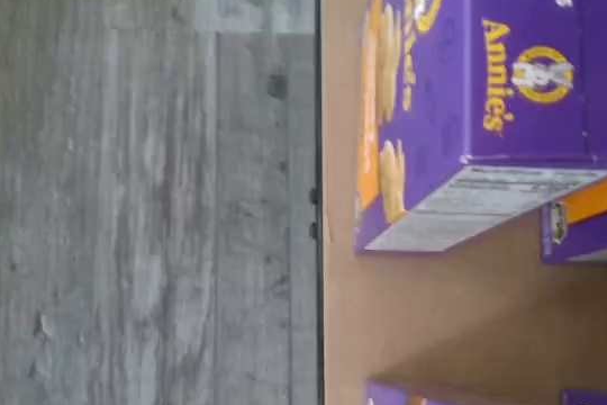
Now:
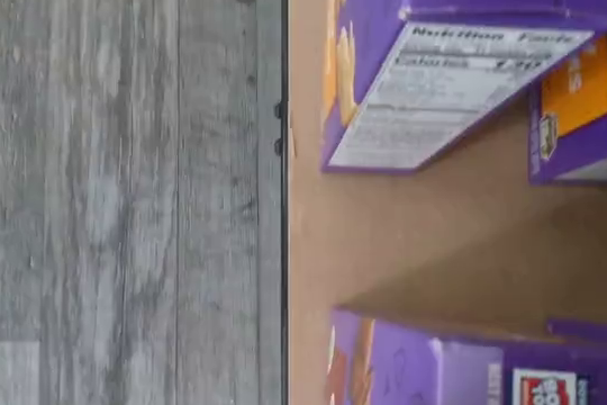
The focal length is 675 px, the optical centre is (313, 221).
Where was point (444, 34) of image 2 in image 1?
[495, 171]
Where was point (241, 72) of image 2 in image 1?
[273, 159]
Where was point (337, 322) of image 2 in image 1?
[376, 395]
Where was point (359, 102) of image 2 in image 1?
[409, 209]
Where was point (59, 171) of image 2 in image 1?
[107, 252]
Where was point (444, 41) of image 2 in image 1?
[493, 175]
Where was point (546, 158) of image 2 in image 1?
[558, 241]
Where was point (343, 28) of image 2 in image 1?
[388, 141]
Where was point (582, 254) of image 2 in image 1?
[594, 329]
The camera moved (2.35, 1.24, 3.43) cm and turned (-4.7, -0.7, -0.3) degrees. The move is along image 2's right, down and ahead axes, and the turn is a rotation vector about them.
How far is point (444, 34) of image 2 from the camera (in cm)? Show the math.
Same point in image 1: (495, 171)
Lens distortion: small
Without the rotation = (495, 171) rotated by (4.7, 0.7, 0.3) degrees = (506, 116)
Shift in y = 116 - 34 = 82 px
Pixels from centre = 116 - 221 = -105 px
Depth = (focal length * move down - pixels from centre * move ahead) / shift = (675 * 1.24 - (-105) * 3.43) / 82 = (837 - (-360.15)) / 82 = 1197.15 / 82 = 14.6 cm
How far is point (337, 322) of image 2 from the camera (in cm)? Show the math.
Same point in image 1: (376, 395)
Lens distortion: small
Without the rotation = (376, 395) rotated by (4.7, 0.7, 0.3) degrees = (382, 338)
Shift in x = 382 - 337 = 45 px
Pixels from centre = 382 - 313 = 69 px
Depth = (focal length * move right - pixels from centre * move ahead) / shift = (675 * 2.35 - 69 * 3.43) / 45 = (1586.25 - 236.67) / 45 = 1349.58 / 45 = 30.0 cm
